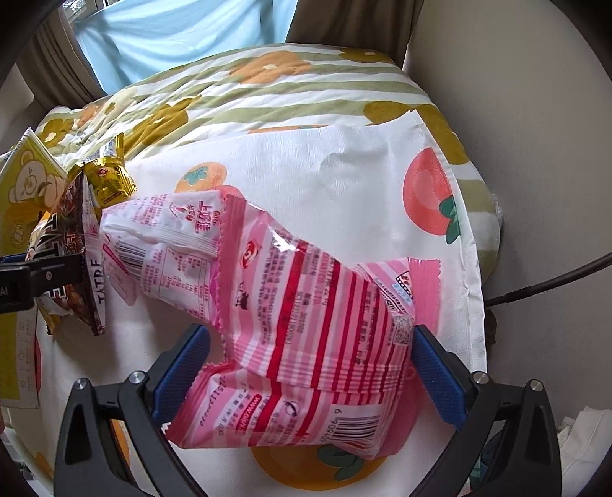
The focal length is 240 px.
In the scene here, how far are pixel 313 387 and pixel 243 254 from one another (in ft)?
0.186

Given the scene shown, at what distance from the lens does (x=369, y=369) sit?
8.2 centimetres

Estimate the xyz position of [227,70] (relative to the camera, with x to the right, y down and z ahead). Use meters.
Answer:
(-0.281, -0.678, 0.601)

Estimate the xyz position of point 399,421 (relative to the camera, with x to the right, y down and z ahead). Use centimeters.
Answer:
(5.0, 8.7, 9.8)

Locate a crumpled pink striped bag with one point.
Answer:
(325,325)

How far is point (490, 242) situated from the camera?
1.122ft

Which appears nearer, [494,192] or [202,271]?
[202,271]

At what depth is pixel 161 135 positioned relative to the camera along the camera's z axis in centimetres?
47.4

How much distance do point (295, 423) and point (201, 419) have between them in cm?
3.7

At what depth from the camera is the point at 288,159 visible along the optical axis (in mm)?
178

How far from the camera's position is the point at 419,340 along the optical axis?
3.63 inches

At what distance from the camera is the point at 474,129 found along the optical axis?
521 mm

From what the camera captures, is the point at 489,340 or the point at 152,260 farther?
the point at 489,340

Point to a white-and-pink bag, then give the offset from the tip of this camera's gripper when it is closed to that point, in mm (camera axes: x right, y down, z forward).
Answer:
(165, 237), offset (-75, -48, -22)

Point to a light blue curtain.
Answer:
[183,34]

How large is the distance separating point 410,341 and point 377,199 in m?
0.100

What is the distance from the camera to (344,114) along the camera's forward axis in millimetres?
470

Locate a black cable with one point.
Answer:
(555, 282)

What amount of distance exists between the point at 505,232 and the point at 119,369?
791 mm

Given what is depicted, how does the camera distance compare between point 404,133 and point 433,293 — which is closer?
point 433,293

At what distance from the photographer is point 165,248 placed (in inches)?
4.20
